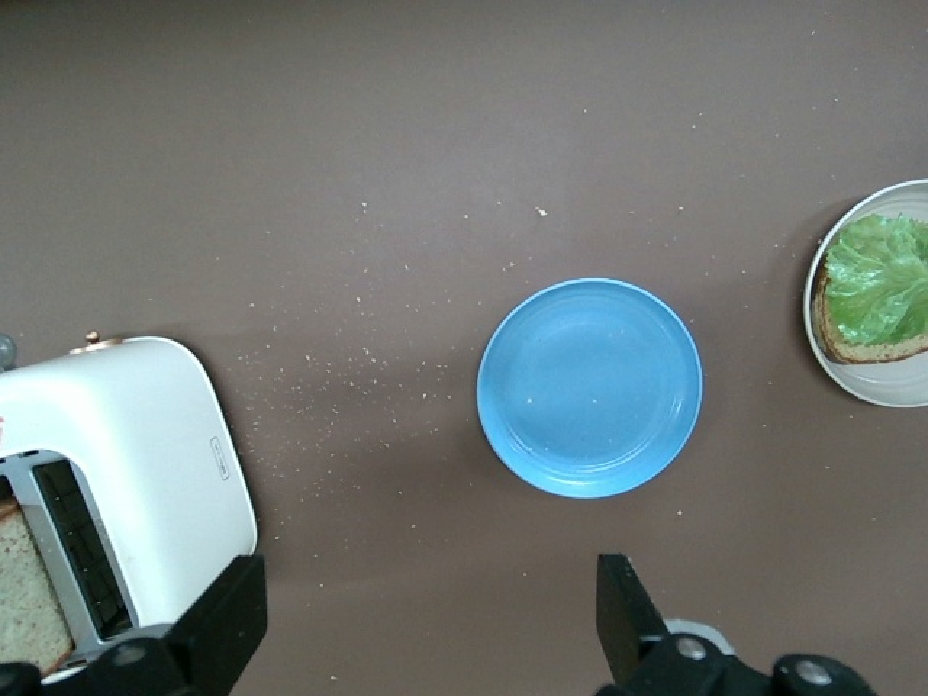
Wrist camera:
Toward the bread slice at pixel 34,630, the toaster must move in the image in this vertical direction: down.
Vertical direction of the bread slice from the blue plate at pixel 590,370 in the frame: down
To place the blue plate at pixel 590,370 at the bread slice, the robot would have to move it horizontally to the left in the image.
